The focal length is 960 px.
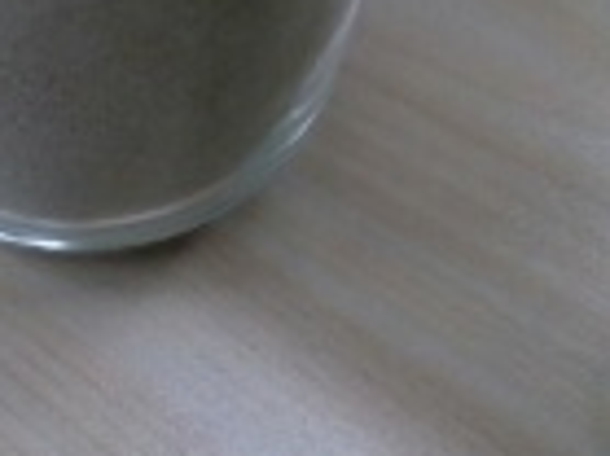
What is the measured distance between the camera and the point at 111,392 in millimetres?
124

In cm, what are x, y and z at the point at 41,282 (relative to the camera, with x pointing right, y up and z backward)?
(-3.7, -0.7, -13.1)

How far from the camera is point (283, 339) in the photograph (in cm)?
13.4

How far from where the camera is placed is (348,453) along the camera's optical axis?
128mm

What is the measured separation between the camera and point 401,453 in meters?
0.129

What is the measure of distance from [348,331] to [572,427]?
0.032m

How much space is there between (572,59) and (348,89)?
0.127 ft

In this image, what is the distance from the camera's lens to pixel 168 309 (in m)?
0.133

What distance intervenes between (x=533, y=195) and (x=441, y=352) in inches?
1.27

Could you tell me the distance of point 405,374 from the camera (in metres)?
0.136

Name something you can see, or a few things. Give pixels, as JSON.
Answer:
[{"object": "glass", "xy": [85, 19]}]

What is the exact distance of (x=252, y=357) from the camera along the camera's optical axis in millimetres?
132

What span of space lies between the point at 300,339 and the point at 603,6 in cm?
8.6

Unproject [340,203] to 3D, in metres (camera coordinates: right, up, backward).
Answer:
(0.004, 0.003, -0.149)

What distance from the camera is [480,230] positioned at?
5.96 inches
